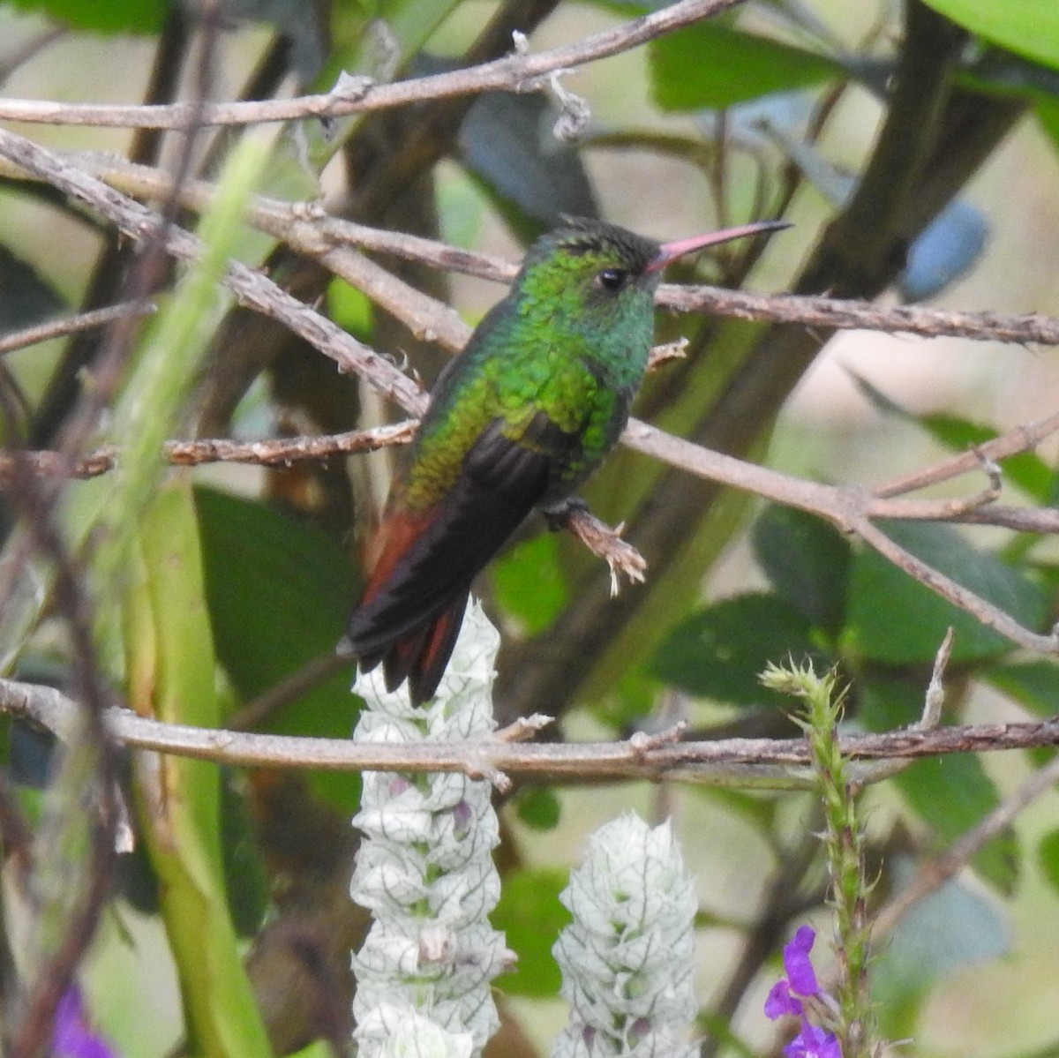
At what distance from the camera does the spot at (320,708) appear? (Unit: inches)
About 14.4 inches
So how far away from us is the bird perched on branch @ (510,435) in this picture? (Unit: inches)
About 13.2 inches
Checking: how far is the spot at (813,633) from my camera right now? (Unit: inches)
About 15.0 inches
